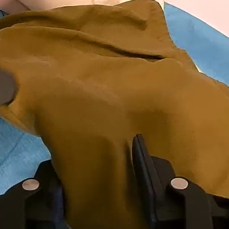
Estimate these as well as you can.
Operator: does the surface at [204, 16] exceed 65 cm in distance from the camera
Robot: No
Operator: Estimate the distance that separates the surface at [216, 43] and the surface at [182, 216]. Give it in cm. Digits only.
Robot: 41.1
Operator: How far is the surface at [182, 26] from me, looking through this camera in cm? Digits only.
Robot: 41.3
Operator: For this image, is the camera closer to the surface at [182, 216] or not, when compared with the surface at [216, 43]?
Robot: Yes
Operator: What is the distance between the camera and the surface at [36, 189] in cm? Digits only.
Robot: 7.7
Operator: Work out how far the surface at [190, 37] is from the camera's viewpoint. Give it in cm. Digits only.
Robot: 40.0
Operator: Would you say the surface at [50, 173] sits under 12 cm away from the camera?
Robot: Yes
